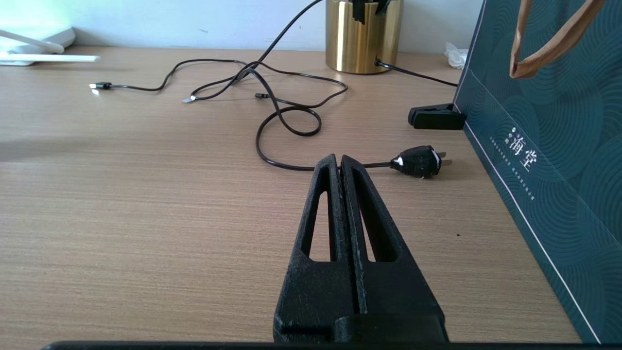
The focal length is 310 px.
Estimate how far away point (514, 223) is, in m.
0.26
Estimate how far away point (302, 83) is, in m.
0.47
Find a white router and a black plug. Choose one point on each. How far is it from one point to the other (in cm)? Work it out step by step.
White router: at (31, 44), depth ≈ 50.9 cm
Black plug: at (418, 162), depth ≈ 29.1 cm
Offset across the image ≈ 59.8 cm
Depth offset = 50.9 - 29.1 = 21.8 cm
Straight-line distance = √(offset across the image² + depth offset²) = √(59.8² + 21.8²) = 63.6 cm
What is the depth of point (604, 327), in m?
0.17
